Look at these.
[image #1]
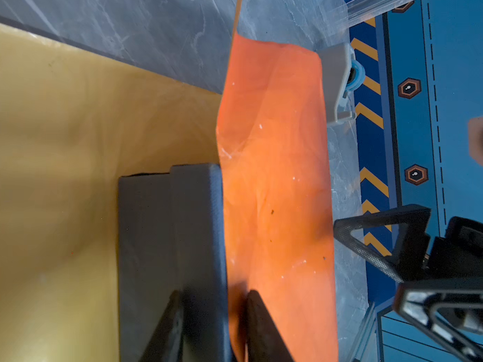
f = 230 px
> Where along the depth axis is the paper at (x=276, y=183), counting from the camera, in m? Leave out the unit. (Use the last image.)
0.119
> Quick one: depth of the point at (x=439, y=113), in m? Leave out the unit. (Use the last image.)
0.589
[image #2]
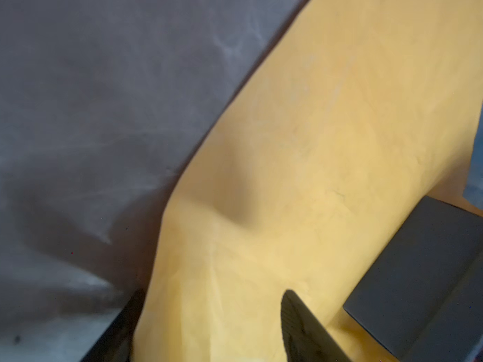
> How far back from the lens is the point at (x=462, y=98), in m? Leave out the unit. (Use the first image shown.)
0.568
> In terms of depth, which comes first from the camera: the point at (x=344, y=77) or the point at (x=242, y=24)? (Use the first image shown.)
point at (x=242, y=24)
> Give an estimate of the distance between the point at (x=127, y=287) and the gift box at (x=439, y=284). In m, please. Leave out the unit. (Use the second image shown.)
0.220
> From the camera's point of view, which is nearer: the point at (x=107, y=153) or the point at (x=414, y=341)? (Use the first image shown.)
point at (x=107, y=153)
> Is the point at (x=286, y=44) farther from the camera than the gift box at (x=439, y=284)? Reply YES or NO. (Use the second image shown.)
NO.
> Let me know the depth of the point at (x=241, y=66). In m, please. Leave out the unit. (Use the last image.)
0.082
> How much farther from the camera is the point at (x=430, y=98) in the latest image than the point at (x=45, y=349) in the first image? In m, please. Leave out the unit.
0.056
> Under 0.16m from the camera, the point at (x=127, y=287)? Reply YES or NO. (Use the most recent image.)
YES.
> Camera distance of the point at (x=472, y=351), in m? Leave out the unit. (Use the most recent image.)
0.173
